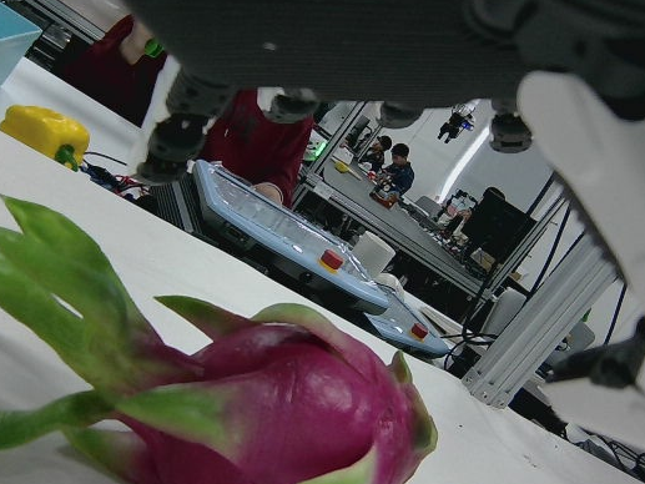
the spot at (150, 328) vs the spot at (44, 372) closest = The spot at (150, 328)
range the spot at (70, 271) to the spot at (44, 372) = 91 mm
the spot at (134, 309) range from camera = 242 mm
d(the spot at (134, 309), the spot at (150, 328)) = 10 mm
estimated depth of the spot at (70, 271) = 235 mm
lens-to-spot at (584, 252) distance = 693 mm
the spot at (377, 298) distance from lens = 810 mm
